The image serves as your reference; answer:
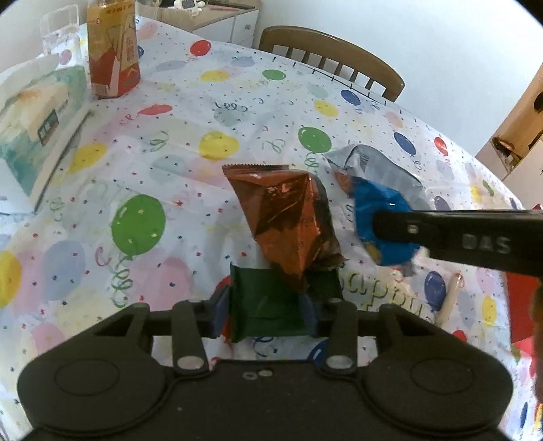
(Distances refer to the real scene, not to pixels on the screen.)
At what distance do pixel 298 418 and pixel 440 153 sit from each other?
49.5cm

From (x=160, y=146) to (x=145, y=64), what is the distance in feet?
0.775

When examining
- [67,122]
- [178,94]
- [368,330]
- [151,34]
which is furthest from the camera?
[151,34]

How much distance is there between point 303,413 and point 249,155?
230 millimetres

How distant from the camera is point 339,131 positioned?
31.0 centimetres

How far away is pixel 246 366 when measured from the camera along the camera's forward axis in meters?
0.060

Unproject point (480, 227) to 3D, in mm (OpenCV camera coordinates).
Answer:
(83, -2, 73)

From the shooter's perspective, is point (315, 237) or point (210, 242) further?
point (210, 242)

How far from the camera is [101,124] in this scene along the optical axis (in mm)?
219

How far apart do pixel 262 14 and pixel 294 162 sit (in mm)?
983

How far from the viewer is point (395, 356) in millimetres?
58

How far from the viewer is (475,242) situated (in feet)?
0.251

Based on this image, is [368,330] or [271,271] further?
[271,271]

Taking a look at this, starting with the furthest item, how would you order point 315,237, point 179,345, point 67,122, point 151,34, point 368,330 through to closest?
1. point 151,34
2. point 67,122
3. point 315,237
4. point 368,330
5. point 179,345

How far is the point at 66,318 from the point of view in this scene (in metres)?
0.127

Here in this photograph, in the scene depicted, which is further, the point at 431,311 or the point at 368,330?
the point at 431,311

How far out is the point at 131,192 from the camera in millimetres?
189

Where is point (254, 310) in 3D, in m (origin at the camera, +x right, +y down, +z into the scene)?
(-0.007, 0.046, 0.143)

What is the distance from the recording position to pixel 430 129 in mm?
423

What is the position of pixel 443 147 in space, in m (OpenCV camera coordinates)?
(0.350, -0.168, 0.394)

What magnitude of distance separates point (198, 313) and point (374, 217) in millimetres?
119

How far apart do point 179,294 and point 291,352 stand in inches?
3.33

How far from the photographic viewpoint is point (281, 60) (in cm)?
39.5
